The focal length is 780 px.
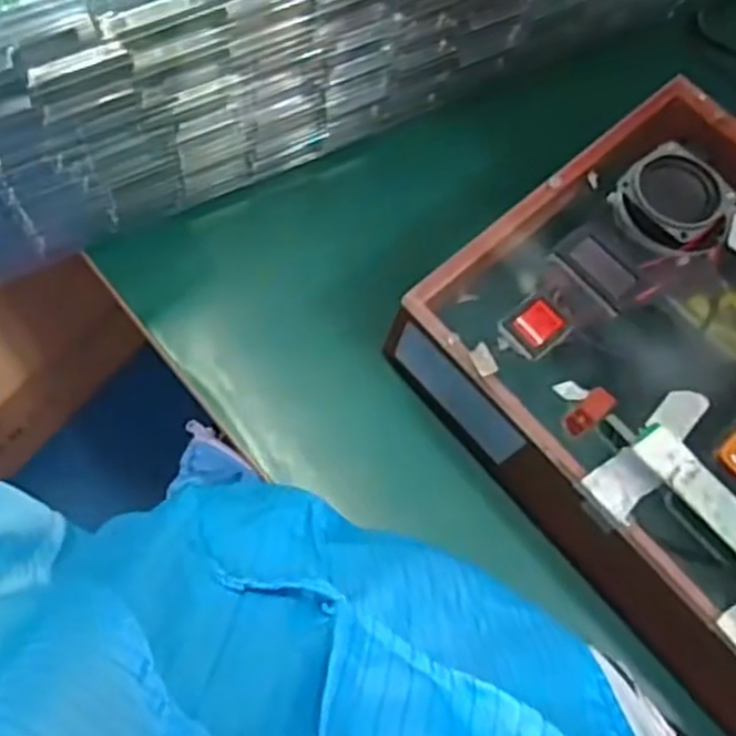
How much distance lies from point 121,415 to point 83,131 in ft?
2.682

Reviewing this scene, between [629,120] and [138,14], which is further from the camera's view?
[629,120]

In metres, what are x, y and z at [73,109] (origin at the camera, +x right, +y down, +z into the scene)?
(-0.150, -0.132, 0.374)

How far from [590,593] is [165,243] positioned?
0.380 metres

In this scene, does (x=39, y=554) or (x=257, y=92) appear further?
(x=257, y=92)

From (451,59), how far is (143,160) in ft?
0.701

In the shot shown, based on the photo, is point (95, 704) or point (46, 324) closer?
point (95, 704)

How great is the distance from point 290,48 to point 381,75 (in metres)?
0.092

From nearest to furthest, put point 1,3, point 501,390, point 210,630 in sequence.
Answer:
point 210,630 → point 1,3 → point 501,390

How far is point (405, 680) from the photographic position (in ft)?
0.665

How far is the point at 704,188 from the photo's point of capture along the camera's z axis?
46.5cm

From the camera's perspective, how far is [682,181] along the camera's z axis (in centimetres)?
46.4

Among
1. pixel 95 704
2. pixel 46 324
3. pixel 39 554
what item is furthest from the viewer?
pixel 46 324

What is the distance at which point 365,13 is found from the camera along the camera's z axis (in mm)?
415

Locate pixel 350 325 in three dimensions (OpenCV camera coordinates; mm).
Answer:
(-15, -37, 662)

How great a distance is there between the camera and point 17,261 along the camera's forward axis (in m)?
0.473

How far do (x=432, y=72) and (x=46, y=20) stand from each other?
0.879ft

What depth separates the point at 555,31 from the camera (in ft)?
1.760

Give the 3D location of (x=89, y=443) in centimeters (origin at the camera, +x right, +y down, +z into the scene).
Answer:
(-41.8, 11.3, 115.3)

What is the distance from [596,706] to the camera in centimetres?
29.0

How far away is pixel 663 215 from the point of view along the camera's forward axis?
17.77 inches

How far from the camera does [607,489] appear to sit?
407 mm

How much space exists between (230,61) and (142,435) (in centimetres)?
85.1
